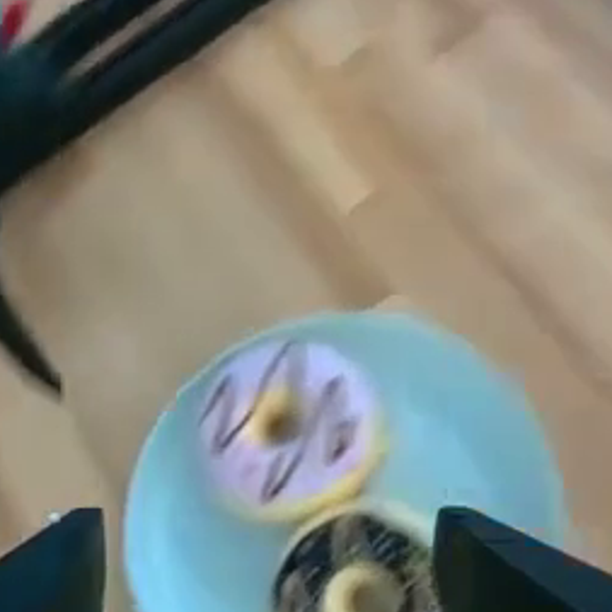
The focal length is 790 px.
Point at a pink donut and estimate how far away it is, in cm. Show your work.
Location: (293, 410)
Endpoints: (206, 461), (374, 391)
Apparent size = sqrt((374 - 206)^2 + (461 - 391)^2) = 182 px
True size: about 8.1 cm
Depth = focal length * true size / apparent size = 790 * 8.1 / 182 = 35.2 cm
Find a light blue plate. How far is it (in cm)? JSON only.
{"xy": [470, 458], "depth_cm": 33.5}
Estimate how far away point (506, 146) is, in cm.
38.4
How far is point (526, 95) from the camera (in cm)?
38.8
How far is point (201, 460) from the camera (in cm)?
36.0
